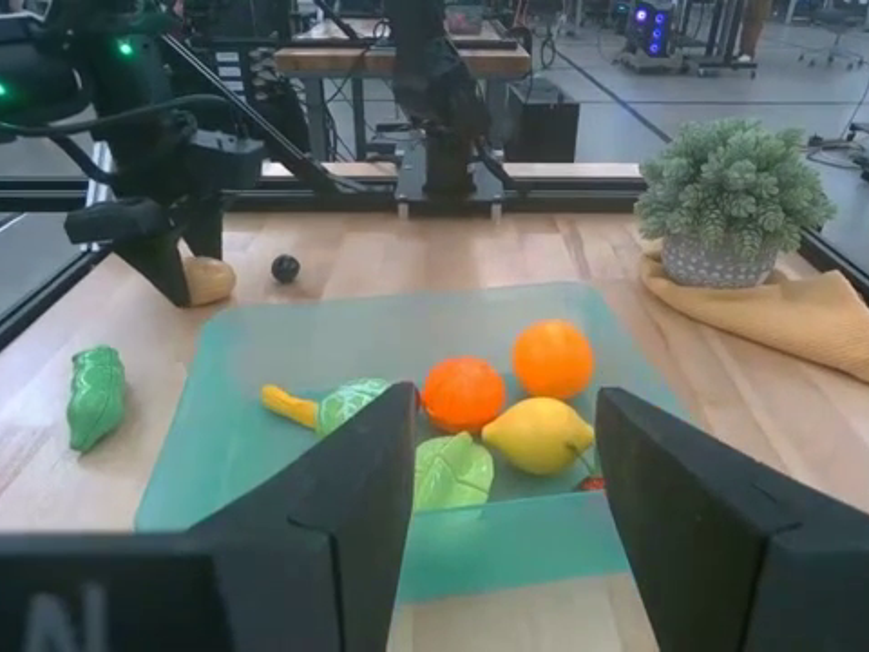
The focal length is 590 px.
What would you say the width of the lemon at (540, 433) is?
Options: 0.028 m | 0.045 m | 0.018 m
0.045 m
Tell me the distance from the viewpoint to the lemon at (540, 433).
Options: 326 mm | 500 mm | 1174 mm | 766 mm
326 mm
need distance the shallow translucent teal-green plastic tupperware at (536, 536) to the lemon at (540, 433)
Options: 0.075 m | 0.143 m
0.075 m
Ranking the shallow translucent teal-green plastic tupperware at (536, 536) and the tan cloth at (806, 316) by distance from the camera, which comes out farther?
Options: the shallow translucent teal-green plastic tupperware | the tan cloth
the tan cloth
